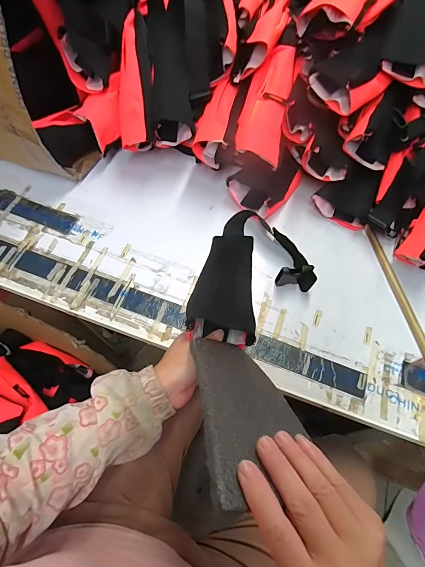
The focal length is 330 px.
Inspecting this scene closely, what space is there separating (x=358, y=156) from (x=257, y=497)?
22.69 inches

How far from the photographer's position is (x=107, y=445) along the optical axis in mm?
343

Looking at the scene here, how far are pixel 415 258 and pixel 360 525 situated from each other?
43.0 cm

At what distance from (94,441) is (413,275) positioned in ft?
1.845

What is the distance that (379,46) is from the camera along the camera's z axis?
0.573 metres

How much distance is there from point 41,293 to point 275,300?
38.2 centimetres

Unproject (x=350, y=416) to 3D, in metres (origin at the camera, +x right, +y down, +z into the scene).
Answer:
(0.198, 0.191, 0.478)

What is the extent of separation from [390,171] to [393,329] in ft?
0.898

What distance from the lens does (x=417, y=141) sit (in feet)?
1.882

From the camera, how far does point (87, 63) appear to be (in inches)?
22.34

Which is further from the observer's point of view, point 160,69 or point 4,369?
point 4,369

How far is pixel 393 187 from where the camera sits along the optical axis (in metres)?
0.568

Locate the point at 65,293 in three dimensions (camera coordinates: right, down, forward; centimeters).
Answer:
(-24.1, 1.7, 53.5)

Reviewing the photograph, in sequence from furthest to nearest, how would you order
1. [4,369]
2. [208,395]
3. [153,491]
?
[4,369]
[153,491]
[208,395]

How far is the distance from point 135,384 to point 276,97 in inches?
20.29

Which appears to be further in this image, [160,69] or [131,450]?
[160,69]

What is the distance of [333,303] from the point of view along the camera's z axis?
1.827ft

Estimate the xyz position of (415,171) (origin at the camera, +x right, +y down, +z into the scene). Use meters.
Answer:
(0.315, -0.173, 0.533)

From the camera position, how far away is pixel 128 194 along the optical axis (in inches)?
25.61

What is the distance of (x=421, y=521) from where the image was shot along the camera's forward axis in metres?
0.515

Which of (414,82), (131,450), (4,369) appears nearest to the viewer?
(131,450)

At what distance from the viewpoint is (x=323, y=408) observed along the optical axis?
1.579 feet

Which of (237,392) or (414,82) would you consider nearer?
(237,392)
